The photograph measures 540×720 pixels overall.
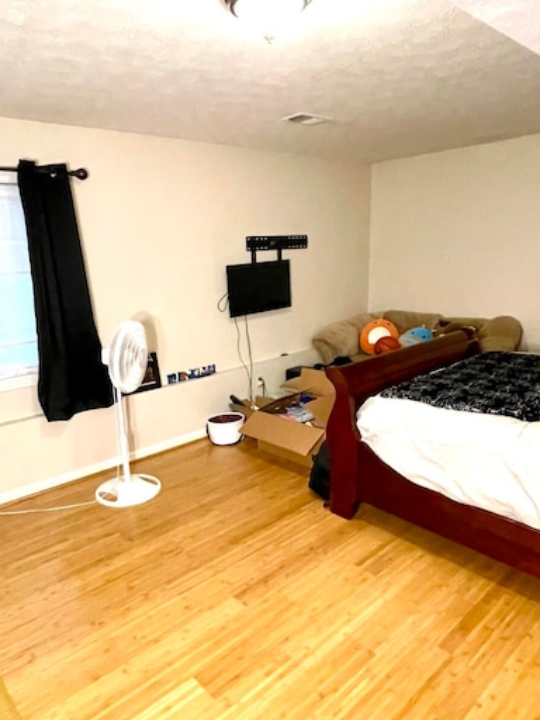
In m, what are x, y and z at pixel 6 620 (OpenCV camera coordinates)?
(-1.18, 1.17, 2.03)

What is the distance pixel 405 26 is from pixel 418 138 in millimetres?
2208

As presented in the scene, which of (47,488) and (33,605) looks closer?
(33,605)

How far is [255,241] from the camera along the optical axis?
13.7ft

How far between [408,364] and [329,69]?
1.67m

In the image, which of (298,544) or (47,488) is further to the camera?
(47,488)

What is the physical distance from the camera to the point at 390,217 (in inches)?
204

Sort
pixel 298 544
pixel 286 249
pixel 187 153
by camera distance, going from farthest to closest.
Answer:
pixel 286 249
pixel 187 153
pixel 298 544

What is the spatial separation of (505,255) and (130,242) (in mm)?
3241

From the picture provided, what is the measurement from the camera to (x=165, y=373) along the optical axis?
3.71m

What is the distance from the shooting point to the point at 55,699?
1651 millimetres

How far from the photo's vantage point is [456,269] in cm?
477

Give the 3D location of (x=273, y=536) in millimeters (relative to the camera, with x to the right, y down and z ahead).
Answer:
(14, 979, 2587)

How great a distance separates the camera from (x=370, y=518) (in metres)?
2.74

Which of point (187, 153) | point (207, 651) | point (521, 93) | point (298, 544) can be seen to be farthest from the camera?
point (187, 153)

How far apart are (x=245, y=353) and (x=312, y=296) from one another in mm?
1012

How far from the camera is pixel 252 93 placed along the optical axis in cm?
271

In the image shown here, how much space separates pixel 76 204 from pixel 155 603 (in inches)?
97.6

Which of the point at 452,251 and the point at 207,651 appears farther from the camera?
the point at 452,251

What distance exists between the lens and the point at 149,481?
10.5 feet

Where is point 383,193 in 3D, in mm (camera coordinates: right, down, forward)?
(1166, -1714, 5177)

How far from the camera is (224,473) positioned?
131 inches

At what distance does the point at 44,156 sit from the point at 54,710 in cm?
295
